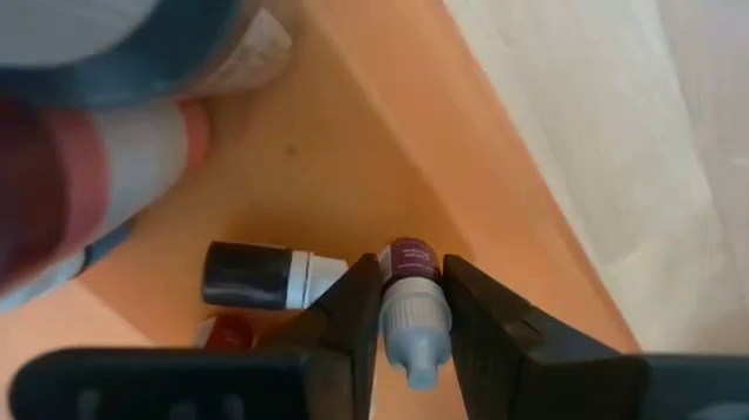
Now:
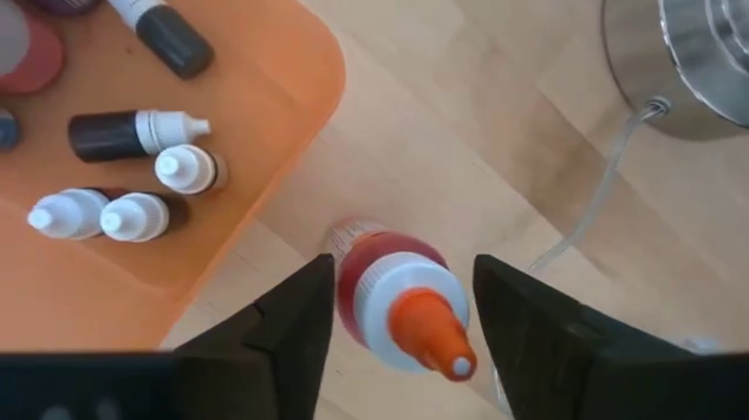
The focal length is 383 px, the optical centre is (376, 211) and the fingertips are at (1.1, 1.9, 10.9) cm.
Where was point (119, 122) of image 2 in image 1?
[269, 260]
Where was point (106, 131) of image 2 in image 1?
[250, 271]
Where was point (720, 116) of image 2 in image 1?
out of view
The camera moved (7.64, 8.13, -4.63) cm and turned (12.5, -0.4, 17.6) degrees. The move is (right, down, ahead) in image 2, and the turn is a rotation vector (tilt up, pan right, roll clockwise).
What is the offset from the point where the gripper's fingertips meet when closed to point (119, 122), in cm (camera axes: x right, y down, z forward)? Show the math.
Match in image 1: (269, 260)
Lens distortion: small
Corrected for the turn = (269, 260) rotated by (-12.5, 0.4, -17.6) degrees = (299, 380)
Shift in y = 380 - 122 = 258 px
Pixels from centre = 380 - 211 = 169 px
Depth = (focal length * move down - pixels from centre * move ahead) / shift = (383 * 8.13 - 169 * (-4.63)) / 258 = (3113.79 - (-782.47)) / 258 = 3896.26 / 258 = 15.1 cm
Right of the camera = (x - centre x) * depth / focal length = (119 - 376) * 15.1 / 383 = -10.1 cm
Down from the camera = (y - centre y) * depth / focal length = (122 - 211) * 15.1 / 383 = -3.5 cm
From the fingertips = (right, down, depth) - fingertips = (-10.1, -3.5, 15.1) - (1.1, 1.9, 10.9) = (-11.2, -5.4, 4.2) cm
Between the fingers? no
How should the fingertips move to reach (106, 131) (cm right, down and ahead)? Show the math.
Match in image 1: (250, 271)
Lens distortion: small
Corrected for the turn = (250, 271) rotated by (-12.5, 0.4, -17.6) degrees = (283, 398)
Shift in y = 398 - 131 = 267 px
Pixels from centre = 398 - 211 = 187 px
Depth = (focal length * move down - pixels from centre * move ahead) / shift = (383 * 8.13 - 187 * (-4.63)) / 267 = (3113.79 - (-865.81)) / 267 = 3979.6 / 267 = 14.9 cm
Right of the camera = (x - centre x) * depth / focal length = (106 - 376) * 14.9 / 383 = -10.5 cm
Down from the camera = (y - centre y) * depth / focal length = (131 - 211) * 14.9 / 383 = -3.1 cm
From the fingertips = (right, down, depth) - fingertips = (-10.5, -3.1, 14.9) - (1.1, 1.9, 10.9) = (-11.6, -5.0, 4.0) cm
Between the fingers? no
